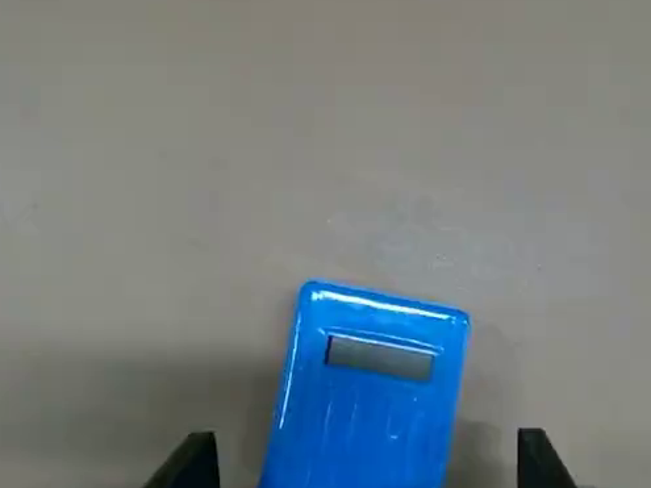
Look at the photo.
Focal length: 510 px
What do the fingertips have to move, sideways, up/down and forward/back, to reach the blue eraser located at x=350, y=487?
Left 0 cm, down 1 cm and back 2 cm

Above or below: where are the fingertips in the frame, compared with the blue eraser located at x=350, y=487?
Above

